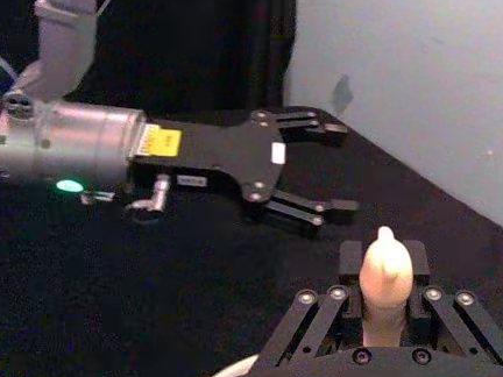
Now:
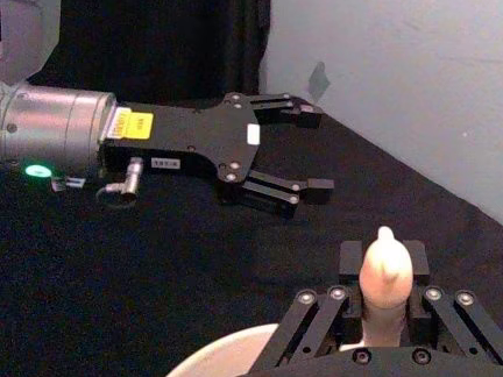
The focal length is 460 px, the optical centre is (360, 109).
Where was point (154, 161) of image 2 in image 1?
[180, 178]
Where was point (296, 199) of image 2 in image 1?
[320, 220]
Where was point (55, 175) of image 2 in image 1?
[85, 189]
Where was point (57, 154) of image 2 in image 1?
[89, 170]
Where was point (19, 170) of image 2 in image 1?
[50, 184]
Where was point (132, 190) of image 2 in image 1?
[158, 207]
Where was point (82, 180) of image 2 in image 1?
[110, 195]
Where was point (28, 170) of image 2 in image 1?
[59, 184]
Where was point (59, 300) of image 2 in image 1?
[87, 311]
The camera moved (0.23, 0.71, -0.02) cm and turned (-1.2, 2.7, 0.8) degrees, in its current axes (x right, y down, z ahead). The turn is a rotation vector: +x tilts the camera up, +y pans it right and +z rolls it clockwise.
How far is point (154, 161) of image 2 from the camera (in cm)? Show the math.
In image 1: (180, 178)
Lens distortion: small
Corrected for the turn = (180, 178) rotated by (1.2, -2.7, -0.8) degrees = (156, 172)
Disparity in y = 172 - 161 = 11 px
Pixels from centre = 172 - 109 = 63 px
Depth = (focal length * move down - pixels from centre * move ahead) / disparity = (460 * 0.71 - 63 * (-0.02)) / 11 = (326.6 - (-1.26)) / 11 = 327.86 / 11 = 29.8 cm
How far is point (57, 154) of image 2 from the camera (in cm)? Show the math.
In image 1: (89, 170)
Lens distortion: small
Corrected for the turn = (89, 170) rotated by (1.2, -2.7, -0.8) degrees = (61, 166)
Disparity in y = 166 - 154 = 12 px
Pixels from centre = 166 - 109 = 57 px
Depth = (focal length * move down - pixels from centre * move ahead) / disparity = (460 * 0.71 - 57 * (-0.02)) / 12 = (326.6 - (-1.14)) / 12 = 327.74 / 12 = 27.3 cm
